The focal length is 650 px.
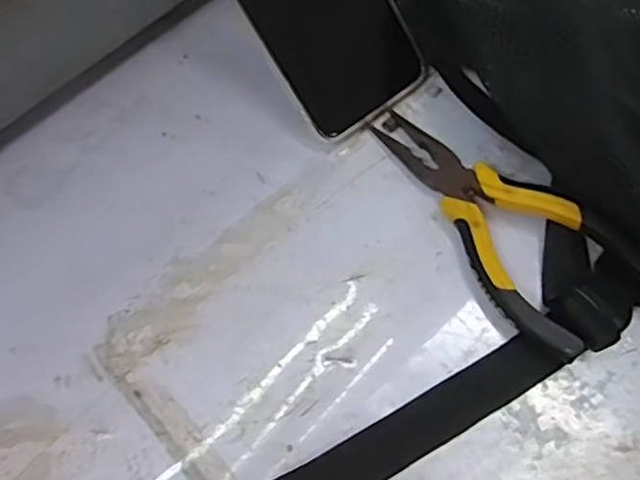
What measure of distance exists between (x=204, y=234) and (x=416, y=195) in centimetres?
11.5

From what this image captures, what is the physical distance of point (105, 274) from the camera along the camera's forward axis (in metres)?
0.342

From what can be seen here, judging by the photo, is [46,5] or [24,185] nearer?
[46,5]

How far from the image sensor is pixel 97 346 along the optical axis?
32.7 cm

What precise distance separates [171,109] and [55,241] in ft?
0.323

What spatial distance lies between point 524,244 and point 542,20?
0.357ft

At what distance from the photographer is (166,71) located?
1.269ft

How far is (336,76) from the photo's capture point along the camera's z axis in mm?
350

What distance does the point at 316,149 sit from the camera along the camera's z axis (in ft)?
1.187

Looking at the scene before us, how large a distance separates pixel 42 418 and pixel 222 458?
92 millimetres

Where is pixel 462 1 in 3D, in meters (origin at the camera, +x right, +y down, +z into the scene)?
(0.070, -0.118, 0.321)

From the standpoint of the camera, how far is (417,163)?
13.71 inches

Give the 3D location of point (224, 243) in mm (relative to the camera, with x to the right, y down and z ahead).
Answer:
(-51, 2, 344)

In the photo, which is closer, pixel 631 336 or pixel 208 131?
pixel 631 336

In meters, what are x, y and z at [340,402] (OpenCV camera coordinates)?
(0.010, 0.077, 0.309)

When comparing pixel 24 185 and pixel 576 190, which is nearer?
pixel 576 190

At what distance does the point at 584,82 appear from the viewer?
11.69 inches

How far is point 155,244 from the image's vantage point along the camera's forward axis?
34.6 centimetres

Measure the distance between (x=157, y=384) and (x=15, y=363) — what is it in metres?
0.075

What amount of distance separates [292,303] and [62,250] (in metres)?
0.127

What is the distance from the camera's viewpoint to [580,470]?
291mm
